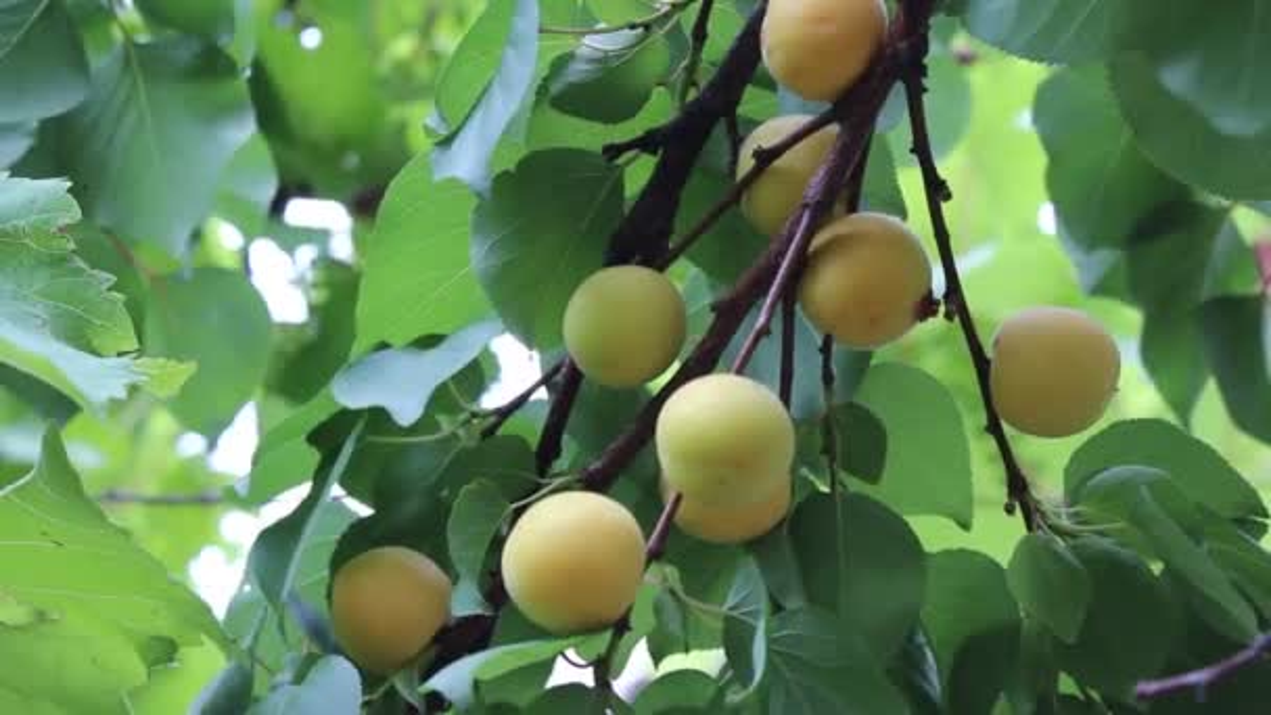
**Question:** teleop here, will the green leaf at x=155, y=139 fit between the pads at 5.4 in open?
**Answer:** Yes.

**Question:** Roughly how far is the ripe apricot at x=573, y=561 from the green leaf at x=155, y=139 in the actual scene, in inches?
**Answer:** ~14 in.

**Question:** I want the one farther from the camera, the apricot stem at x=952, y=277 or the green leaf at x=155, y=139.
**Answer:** The green leaf.

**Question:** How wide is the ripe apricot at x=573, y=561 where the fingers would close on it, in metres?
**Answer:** ~0.04 m.

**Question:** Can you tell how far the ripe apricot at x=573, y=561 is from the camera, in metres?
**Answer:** ~0.68 m.

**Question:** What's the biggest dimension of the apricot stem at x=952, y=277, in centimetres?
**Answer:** ~15 cm.

